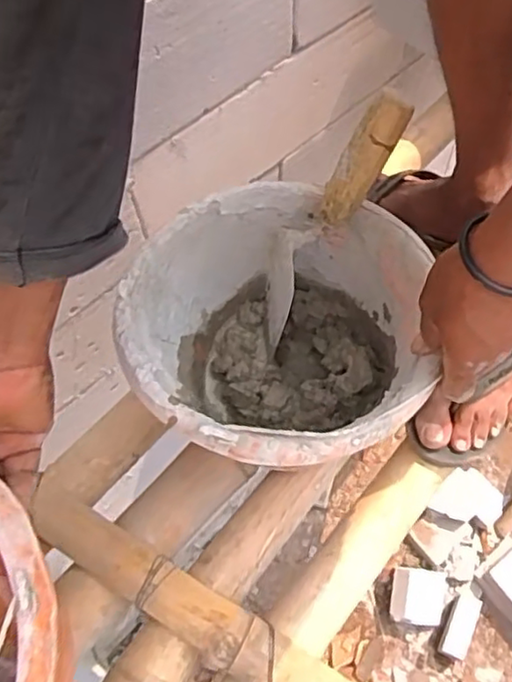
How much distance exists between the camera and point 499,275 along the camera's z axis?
1.205 ft

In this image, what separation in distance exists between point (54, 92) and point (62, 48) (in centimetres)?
2.0

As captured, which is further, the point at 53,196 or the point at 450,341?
the point at 450,341

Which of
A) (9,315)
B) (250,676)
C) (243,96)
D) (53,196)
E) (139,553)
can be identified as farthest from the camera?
(243,96)

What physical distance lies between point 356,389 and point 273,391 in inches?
3.15

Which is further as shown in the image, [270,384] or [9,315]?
[270,384]

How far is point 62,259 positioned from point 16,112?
8.2 cm

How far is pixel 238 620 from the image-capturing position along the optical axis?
544mm

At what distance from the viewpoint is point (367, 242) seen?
21.77 inches

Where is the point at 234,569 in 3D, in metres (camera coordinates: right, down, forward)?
(-0.015, 0.196, 0.580)

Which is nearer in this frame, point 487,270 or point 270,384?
point 487,270

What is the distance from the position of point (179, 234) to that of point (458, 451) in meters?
0.33

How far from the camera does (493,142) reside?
0.61 metres

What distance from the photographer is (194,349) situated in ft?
2.01

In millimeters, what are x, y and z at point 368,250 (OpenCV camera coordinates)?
(100, -81, 556)

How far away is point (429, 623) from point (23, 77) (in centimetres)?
258.4

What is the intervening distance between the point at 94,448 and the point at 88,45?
1.381 ft

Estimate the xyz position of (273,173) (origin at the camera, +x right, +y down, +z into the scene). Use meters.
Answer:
(0.035, -0.298, 1.128)

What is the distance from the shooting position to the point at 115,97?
33.7 centimetres

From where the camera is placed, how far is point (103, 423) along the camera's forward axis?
656 millimetres

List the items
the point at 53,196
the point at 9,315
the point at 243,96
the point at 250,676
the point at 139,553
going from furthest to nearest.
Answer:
the point at 243,96 > the point at 139,553 > the point at 250,676 > the point at 9,315 > the point at 53,196

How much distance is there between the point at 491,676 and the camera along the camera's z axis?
2.42 m

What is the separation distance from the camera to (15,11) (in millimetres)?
283
